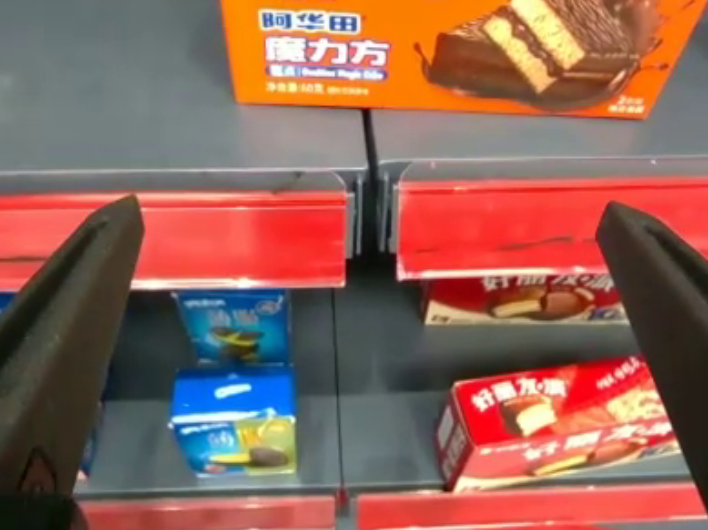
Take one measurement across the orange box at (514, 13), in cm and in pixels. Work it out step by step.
Real span ≈ 17.0 cm
Opposite edges: (224, 13), (699, 13)
Apparent span = 699 - 224 = 475 px
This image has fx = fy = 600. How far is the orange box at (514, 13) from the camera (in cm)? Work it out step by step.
Depth = focal length × real span / apparent span = 600 × 17.0 / 475 = 21.5 cm
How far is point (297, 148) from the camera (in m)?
0.24
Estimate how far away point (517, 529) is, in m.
0.55
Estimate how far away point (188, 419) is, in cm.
46.8
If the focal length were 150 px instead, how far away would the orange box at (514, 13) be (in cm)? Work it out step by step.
Depth = focal length × real span / apparent span = 150 × 17.0 / 475 = 5.4 cm
